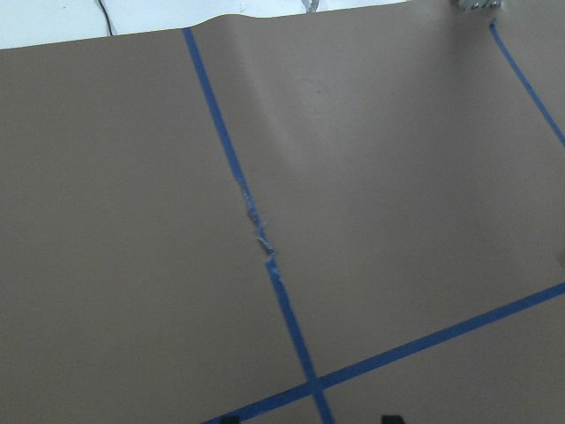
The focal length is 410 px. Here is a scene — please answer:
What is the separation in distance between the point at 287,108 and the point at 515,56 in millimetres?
335

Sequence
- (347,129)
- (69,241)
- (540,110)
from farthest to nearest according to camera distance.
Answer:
(540,110)
(347,129)
(69,241)

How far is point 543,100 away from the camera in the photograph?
1.684 feet

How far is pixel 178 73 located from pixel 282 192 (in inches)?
6.49

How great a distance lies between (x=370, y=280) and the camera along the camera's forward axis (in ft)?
1.202

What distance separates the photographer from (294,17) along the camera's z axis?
485mm

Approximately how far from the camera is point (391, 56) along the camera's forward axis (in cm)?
49.1

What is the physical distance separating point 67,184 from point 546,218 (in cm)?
47.0

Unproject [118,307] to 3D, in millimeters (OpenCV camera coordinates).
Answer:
(-126, 72, 316)

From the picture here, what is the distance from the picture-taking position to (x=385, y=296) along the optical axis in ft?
1.191

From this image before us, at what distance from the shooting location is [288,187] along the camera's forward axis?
390 mm

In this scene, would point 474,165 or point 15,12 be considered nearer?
point 474,165

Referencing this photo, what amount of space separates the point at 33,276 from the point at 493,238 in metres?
0.412

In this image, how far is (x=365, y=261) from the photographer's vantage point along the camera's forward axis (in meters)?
0.373

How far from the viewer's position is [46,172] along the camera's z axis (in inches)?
13.72

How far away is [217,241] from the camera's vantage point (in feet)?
1.161

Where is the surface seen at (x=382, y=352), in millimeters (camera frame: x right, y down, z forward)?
(83, 115, 342)

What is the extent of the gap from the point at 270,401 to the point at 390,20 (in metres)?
0.459

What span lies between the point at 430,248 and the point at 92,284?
0.299 metres

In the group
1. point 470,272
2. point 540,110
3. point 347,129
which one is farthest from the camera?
point 540,110

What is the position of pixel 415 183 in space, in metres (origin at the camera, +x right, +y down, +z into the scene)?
(0.135, -0.032, 0.420)

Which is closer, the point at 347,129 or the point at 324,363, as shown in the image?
the point at 324,363

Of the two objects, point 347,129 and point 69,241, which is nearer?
point 69,241
